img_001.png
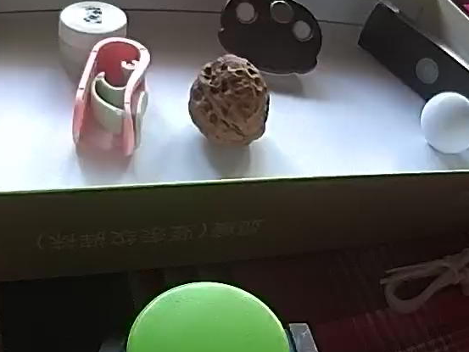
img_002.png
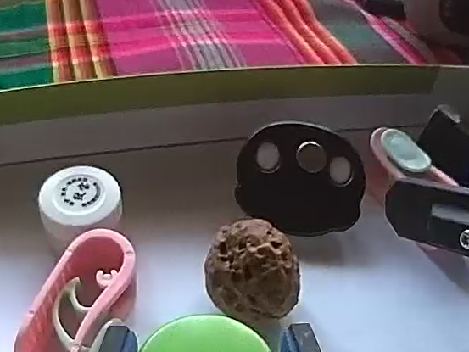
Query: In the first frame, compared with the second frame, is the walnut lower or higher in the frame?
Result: higher
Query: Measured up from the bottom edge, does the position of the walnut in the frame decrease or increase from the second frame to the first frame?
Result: increase
